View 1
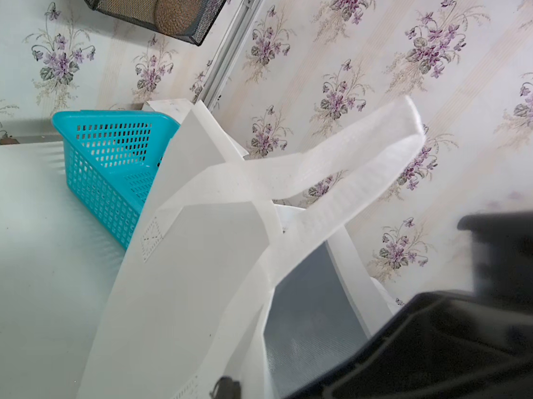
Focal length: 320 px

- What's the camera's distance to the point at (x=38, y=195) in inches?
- about 17.8 inches
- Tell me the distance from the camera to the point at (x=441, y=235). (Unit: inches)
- about 31.1 inches
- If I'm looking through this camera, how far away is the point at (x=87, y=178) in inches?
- about 17.5 inches
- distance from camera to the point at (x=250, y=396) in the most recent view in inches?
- about 3.2 inches
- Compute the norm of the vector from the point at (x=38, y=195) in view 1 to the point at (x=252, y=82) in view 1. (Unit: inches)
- about 24.0 inches
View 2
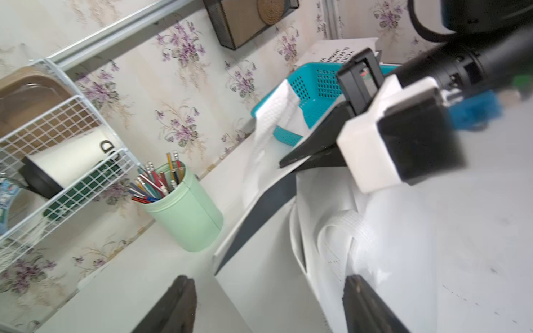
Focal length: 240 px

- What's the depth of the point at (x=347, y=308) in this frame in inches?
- about 3.8 inches
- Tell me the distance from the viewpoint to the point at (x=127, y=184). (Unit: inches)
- about 24.2 inches
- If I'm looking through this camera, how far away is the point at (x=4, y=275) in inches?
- about 20.3 inches
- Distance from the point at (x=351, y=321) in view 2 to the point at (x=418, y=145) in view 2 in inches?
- about 2.7 inches
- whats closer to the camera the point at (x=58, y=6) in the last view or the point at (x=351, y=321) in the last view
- the point at (x=351, y=321) in the last view
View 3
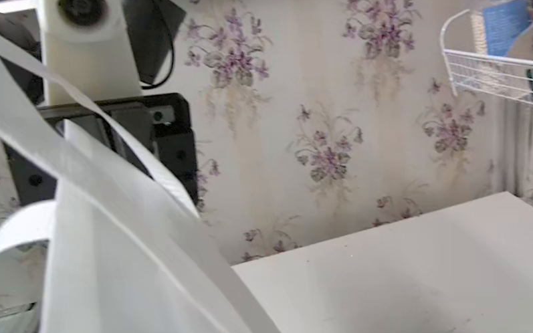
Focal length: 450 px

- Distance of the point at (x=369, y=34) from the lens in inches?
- about 27.0 inches
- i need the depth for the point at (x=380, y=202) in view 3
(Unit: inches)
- about 29.8 inches
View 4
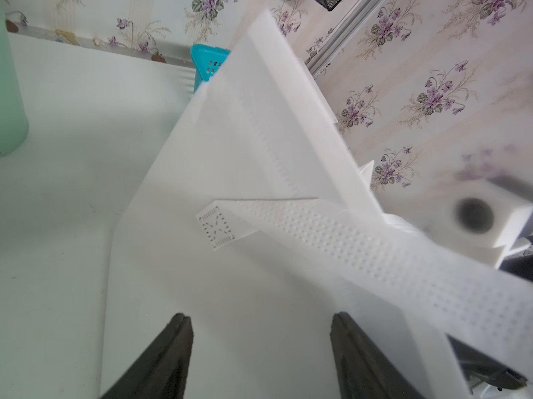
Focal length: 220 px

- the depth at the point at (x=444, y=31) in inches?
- about 22.2 inches
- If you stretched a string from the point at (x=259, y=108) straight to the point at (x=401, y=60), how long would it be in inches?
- about 29.1 inches
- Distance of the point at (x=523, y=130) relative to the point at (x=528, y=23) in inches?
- about 8.2 inches
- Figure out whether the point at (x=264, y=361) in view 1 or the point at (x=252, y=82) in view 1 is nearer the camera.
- the point at (x=264, y=361) in view 1
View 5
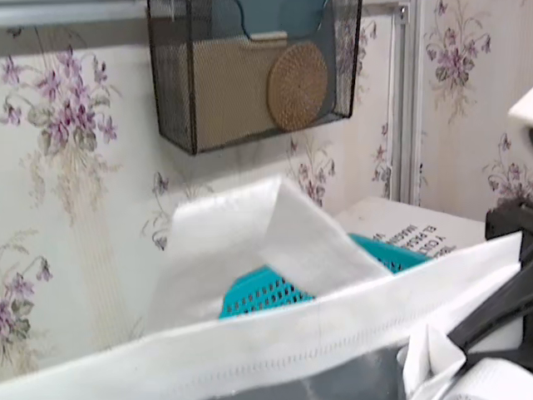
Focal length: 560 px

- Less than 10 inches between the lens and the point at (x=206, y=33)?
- no
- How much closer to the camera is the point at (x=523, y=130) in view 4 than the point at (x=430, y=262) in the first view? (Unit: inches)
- 11.5 inches
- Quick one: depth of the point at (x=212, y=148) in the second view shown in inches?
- about 29.1 inches
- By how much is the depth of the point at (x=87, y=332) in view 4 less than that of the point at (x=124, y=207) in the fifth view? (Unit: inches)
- 17.2 inches
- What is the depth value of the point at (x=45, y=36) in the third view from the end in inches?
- about 9.7 inches
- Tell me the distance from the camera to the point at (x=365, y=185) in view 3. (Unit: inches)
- about 29.4 inches
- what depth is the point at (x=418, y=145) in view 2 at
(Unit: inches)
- about 3.9 inches
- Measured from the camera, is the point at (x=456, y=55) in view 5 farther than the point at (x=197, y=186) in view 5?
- yes
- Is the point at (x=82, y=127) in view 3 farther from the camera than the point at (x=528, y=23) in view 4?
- no
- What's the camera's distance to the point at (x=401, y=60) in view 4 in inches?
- about 24.9 inches
